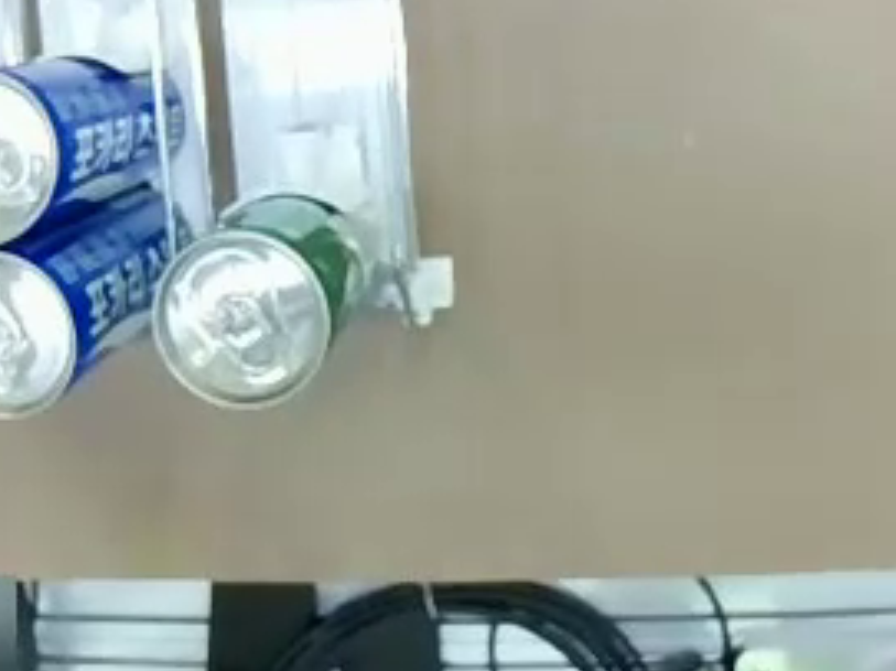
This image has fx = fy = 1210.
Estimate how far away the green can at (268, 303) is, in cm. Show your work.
True size ≈ 5.0 cm
Opposite edges: (182, 251), (332, 341)
Apparent size = √((332 - 182)² + (341 - 251)²) = 175 px
Depth = focal length × true size / apparent size = 1210 × 5.0 / 175 = 34.6 cm
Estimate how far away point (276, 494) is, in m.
0.510
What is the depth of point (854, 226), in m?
0.456
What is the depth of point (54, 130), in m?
0.325
